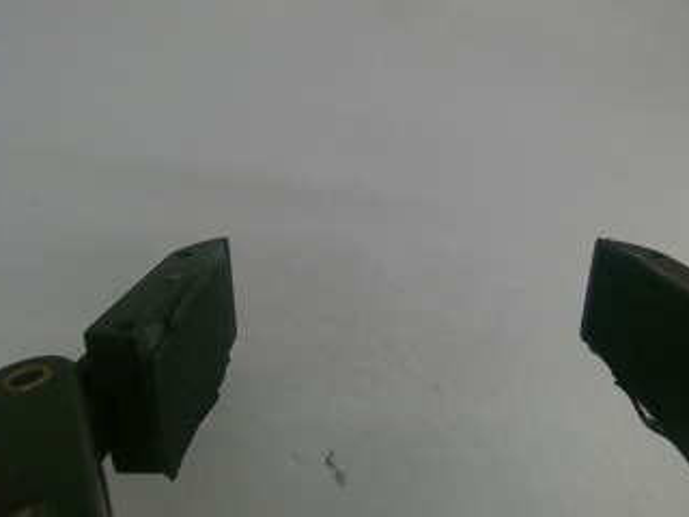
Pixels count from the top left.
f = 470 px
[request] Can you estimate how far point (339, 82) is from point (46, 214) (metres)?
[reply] 0.128
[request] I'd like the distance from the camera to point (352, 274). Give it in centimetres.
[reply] 15.6
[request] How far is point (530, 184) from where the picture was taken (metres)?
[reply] 0.204
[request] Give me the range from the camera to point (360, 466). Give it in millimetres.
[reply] 124
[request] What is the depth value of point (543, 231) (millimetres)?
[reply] 190
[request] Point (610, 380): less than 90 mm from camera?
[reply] no
